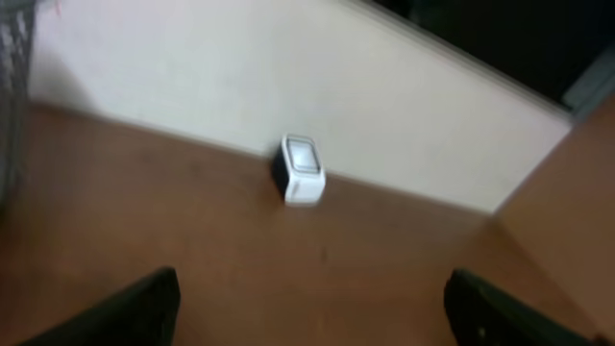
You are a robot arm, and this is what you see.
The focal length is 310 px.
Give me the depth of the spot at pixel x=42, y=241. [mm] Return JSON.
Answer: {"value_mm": 361}
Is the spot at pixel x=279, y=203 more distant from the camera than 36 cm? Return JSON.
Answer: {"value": true}
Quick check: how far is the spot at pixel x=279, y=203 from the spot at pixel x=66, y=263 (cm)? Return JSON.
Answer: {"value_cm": 33.7}
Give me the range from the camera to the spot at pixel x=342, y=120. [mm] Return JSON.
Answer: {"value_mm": 700}
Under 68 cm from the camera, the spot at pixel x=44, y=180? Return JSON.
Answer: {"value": true}
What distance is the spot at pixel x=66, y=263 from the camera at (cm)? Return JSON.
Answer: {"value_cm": 35.4}
